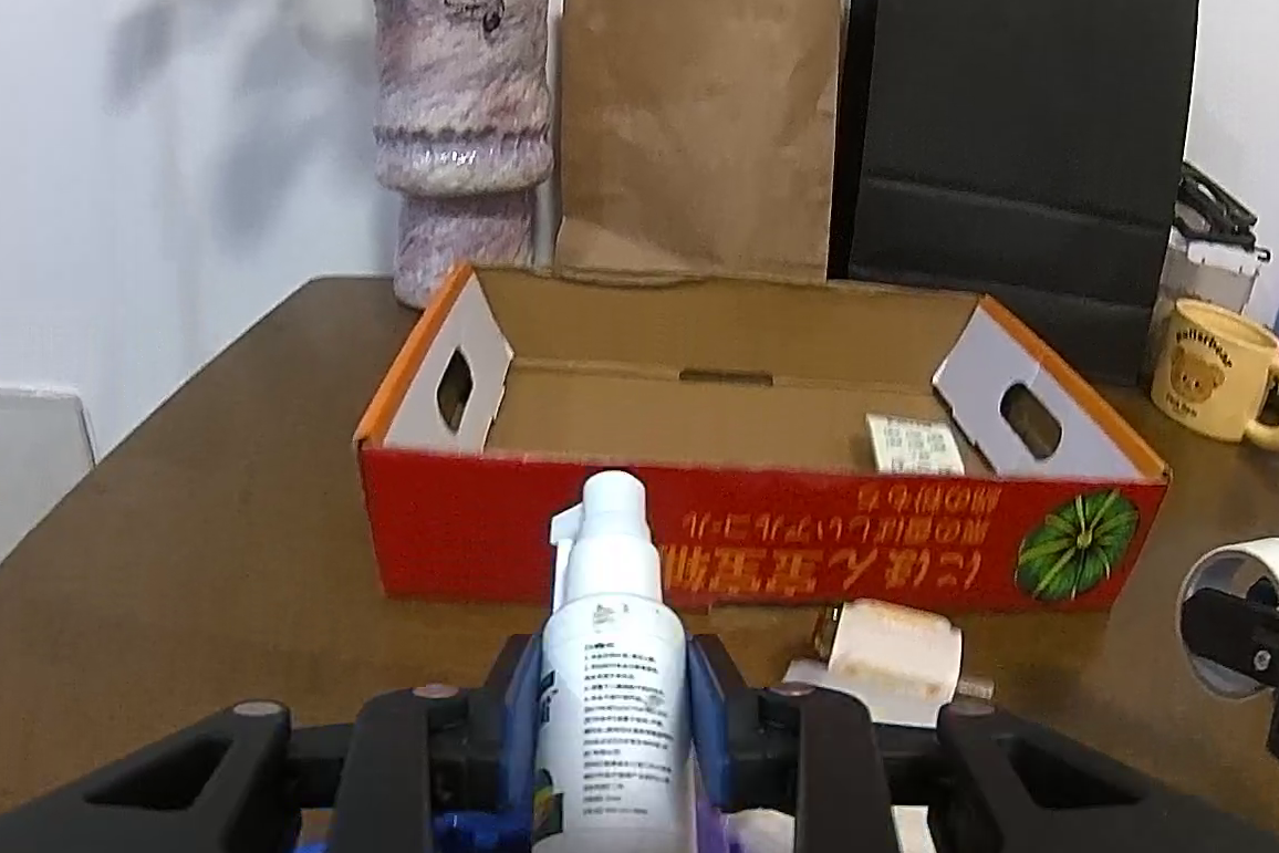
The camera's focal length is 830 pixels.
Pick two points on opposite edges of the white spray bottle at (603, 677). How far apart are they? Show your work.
Real size ≈ 2.5 cm
Endpoints: (541, 677), (685, 677)
Size in pixels = 685 - 541 = 144 px
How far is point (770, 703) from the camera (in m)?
0.108
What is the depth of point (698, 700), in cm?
13.0
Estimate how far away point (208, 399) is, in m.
0.465
